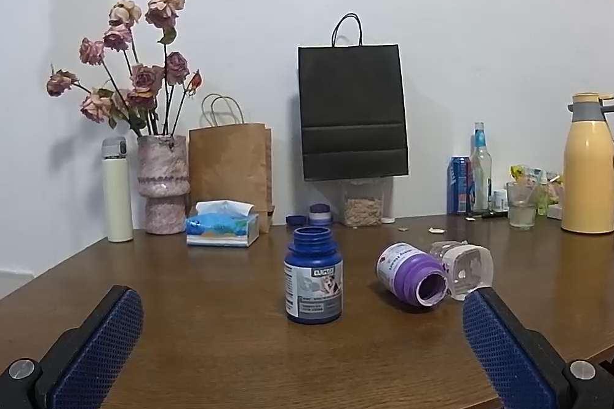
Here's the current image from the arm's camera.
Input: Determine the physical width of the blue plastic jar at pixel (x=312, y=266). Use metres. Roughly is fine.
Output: 0.06 m
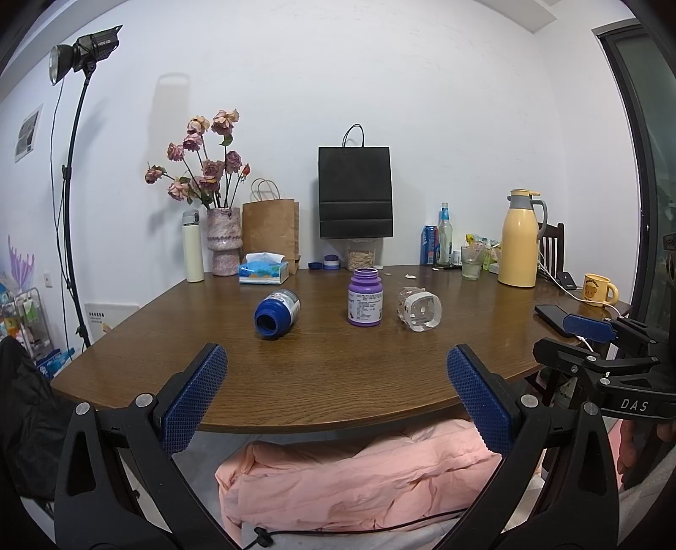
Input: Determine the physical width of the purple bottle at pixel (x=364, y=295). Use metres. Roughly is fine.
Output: 0.06 m
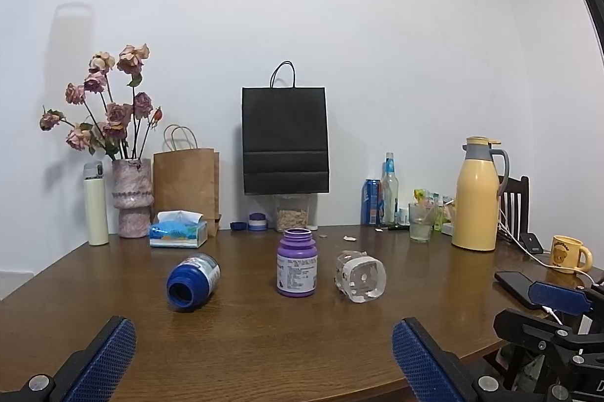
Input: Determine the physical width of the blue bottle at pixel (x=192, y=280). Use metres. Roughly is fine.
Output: 0.06 m
